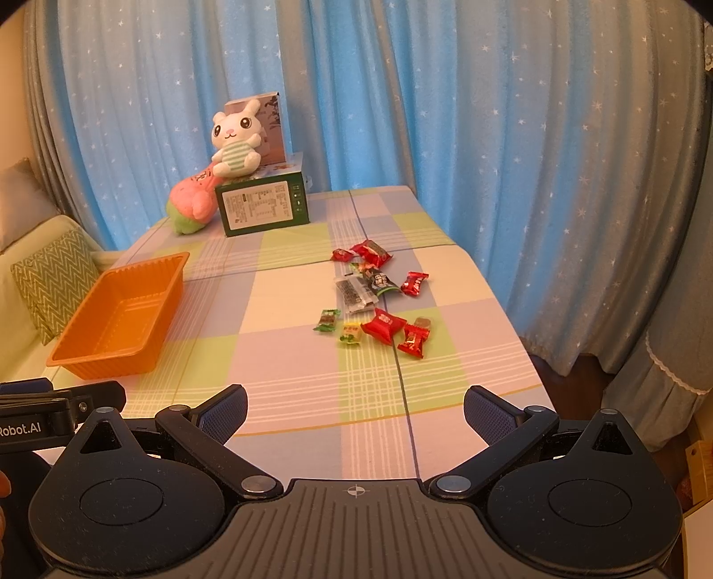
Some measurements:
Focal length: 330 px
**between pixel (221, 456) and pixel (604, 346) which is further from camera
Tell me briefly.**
Pixel (604, 346) is more distant.

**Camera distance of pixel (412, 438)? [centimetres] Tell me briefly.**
I'd say 32.4 cm.

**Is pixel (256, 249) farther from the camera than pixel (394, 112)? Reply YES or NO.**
NO.

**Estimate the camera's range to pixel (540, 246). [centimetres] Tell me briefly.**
It's 103.7 cm away.

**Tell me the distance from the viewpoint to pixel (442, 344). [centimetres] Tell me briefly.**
42.5 cm.

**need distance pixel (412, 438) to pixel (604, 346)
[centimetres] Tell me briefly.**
~136.4 cm

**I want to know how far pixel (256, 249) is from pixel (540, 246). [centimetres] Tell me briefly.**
approx 93.9 cm

